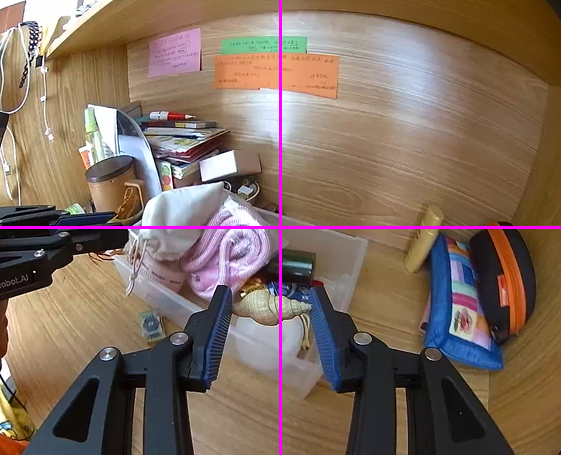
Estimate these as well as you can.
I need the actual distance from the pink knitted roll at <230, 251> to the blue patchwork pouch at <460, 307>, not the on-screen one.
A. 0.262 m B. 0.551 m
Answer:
A
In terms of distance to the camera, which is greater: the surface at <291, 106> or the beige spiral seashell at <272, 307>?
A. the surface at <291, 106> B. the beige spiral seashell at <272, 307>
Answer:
A
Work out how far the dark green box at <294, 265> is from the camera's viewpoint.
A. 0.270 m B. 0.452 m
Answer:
A
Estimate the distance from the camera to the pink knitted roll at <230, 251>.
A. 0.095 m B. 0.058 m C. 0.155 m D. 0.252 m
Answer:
D
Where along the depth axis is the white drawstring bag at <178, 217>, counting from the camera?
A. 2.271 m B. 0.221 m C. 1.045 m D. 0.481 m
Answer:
B
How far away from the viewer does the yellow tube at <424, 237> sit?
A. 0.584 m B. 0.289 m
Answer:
B
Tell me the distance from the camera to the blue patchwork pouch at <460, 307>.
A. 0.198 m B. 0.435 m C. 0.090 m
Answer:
A
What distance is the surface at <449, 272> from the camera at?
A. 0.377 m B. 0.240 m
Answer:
B
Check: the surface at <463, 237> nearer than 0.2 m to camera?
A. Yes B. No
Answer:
B
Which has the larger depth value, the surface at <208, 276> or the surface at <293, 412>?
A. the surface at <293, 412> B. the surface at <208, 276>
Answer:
B
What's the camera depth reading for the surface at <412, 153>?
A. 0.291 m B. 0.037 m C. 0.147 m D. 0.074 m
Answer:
A
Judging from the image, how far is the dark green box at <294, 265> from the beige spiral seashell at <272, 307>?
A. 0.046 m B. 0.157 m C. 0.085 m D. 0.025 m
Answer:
B
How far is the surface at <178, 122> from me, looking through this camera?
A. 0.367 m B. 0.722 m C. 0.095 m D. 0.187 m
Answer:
A
